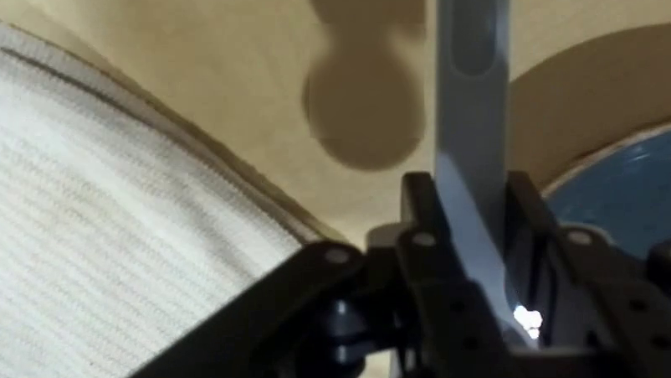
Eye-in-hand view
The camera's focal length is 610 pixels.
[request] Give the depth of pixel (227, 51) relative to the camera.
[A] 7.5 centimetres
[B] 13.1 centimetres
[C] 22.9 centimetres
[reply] C
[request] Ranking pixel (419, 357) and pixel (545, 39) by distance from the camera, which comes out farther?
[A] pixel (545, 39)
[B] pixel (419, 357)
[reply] A
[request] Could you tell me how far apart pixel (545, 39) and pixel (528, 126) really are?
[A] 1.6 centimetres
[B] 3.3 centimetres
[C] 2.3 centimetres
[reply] B
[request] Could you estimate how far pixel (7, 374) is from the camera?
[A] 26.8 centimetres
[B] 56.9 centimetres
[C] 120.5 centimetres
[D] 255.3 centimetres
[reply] A
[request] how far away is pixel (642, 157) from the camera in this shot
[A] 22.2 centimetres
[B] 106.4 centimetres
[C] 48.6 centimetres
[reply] A
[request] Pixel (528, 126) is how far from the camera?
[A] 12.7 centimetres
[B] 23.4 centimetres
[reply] B
